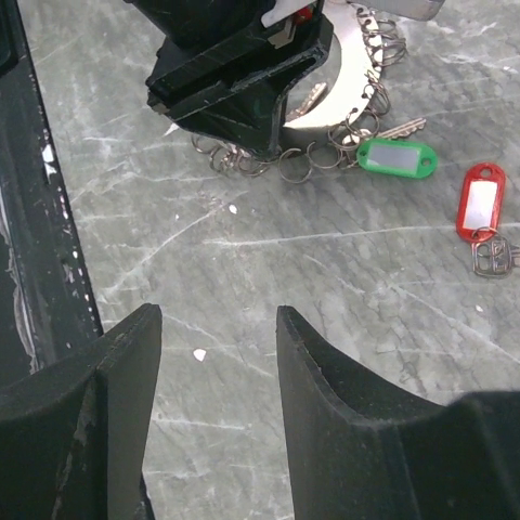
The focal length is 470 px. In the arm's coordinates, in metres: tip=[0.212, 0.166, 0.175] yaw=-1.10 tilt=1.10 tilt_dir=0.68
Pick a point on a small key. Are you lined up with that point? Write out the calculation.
Small key: pixel (497, 255)
Going straight down, the gripper lands at: (325, 332)
Error right in the picture ≈ 0.103 m
Error up in the picture ≈ 0.043 m
Picture right, in the arm's axes = (cos(yaw), sin(yaw)) = (cos(-1.10), sin(-1.10)) = (0.454, -0.891)
Picture up, in the arm's axes = (-sin(yaw), cos(yaw)) = (0.891, 0.454)
Move = error right · picture right + error up · picture up = 0.103 · (0.454, -0.891) + 0.043 · (0.891, 0.454) = (0.085, -0.072) m
New position = tip + move = (0.212, 0.166) + (0.085, -0.072) = (0.297, 0.094) m
Distance to move = √(0.085² + (-0.072)²) = 0.111 m
Lined up (within 0.02 m)? 0.111 ≥ 0.02, so no
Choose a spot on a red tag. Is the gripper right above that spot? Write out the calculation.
Red tag: pixel (484, 178)
Going straight down, the gripper lands at: (325, 332)
Error right in the picture ≈ 0.099 m
Error up in the picture ≈ 0.090 m
Picture right, in the arm's axes = (cos(yaw), sin(yaw)) = (cos(-1.10), sin(-1.10)) = (0.454, -0.891)
Picture up, in the arm's axes = (-sin(yaw), cos(yaw)) = (0.891, 0.454)
Move = error right · picture right + error up · picture up = 0.099 · (0.454, -0.891) + 0.090 · (0.891, 0.454) = (0.125, -0.047) m
New position = tip + move = (0.212, 0.166) + (0.125, -0.047) = (0.337, 0.119) m
Distance to move = √(0.125² + (-0.047)²) = 0.134 m
Lined up (within 0.02 m)? 0.134 ≥ 0.02, so no
